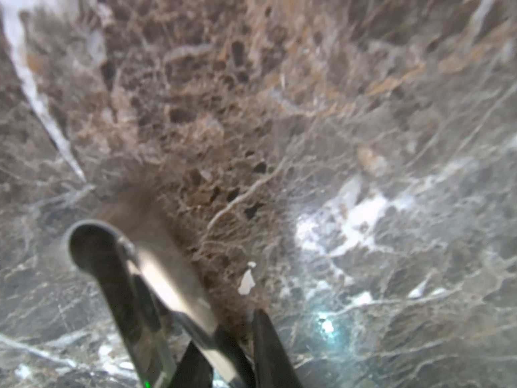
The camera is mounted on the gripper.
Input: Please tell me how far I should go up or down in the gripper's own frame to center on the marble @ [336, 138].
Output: up 0.072 metres
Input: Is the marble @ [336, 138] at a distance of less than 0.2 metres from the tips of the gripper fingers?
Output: yes
